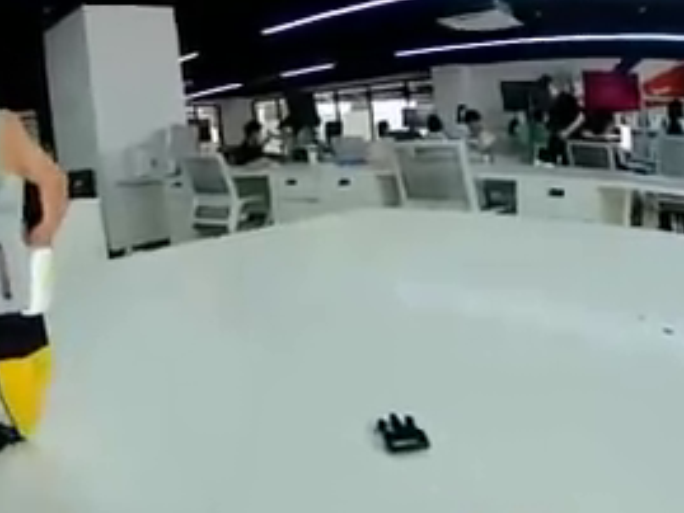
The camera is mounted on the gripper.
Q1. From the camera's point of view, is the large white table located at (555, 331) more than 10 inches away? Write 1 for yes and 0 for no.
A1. 1

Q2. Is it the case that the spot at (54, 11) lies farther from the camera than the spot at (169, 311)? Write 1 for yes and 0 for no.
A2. 1

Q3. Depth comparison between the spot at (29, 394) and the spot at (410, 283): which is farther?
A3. spot at (410, 283)

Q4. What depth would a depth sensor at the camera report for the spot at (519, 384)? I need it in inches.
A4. 12.0

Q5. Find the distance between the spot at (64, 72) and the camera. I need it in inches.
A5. 176.3

